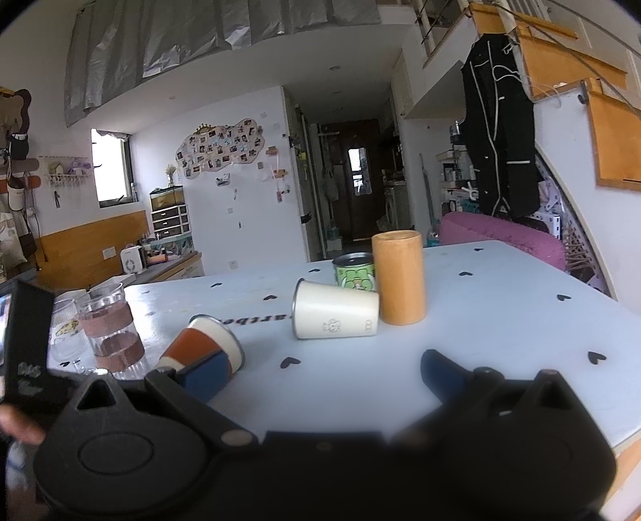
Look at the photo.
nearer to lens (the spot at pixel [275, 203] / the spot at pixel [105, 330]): spot at pixel [105, 330]
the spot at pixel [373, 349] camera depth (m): 0.4
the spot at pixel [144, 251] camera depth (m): 2.3
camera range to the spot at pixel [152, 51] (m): 1.3
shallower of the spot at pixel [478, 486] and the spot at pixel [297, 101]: spot at pixel [478, 486]
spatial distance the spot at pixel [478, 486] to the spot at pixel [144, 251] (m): 2.8
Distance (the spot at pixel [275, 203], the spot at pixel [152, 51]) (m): 1.7
